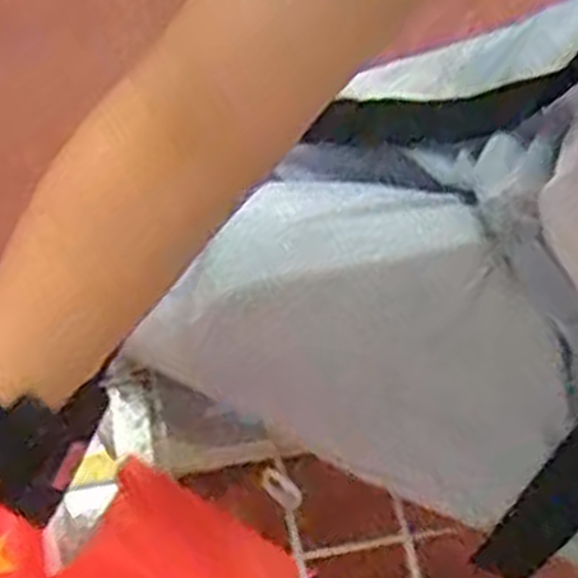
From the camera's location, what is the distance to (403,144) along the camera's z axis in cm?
59.7

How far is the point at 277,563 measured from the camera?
57.6 cm

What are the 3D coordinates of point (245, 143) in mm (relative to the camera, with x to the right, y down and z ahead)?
(-17, -54, 386)

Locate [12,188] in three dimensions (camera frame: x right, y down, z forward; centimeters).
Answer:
(-33.6, -12.1, 121.9)

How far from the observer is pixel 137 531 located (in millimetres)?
570

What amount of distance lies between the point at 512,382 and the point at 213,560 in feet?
0.663

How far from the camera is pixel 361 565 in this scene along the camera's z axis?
579 millimetres

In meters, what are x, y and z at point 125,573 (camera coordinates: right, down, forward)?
(-0.094, 0.163, 0.559)

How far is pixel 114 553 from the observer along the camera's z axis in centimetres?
56.1

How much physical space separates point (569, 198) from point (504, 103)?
0.094m

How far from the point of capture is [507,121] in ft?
1.879

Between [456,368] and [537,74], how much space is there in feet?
0.571

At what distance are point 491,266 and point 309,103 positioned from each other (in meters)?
0.181

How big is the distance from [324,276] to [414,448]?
0.345 ft

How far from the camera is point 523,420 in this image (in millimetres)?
493

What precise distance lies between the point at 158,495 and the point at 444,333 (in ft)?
0.630

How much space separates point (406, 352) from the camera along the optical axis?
0.536m

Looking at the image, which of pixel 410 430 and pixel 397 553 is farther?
pixel 397 553

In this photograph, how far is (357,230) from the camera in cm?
56.6
